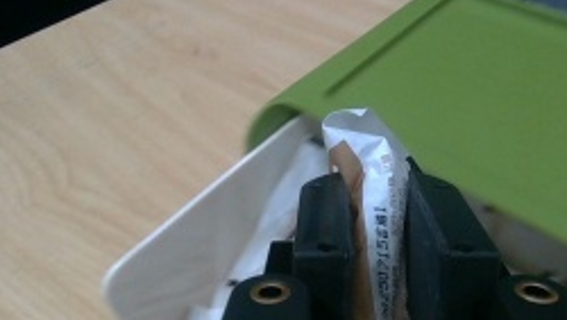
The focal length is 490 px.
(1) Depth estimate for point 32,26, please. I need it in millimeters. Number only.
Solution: 833
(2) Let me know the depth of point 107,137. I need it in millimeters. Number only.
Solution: 369
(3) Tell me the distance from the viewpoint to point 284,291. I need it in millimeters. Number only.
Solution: 72
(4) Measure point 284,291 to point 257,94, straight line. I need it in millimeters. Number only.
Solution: 331
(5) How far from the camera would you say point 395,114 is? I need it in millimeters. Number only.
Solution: 173
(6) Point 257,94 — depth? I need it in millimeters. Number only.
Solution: 395
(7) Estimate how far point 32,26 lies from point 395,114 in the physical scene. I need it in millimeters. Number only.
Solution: 814
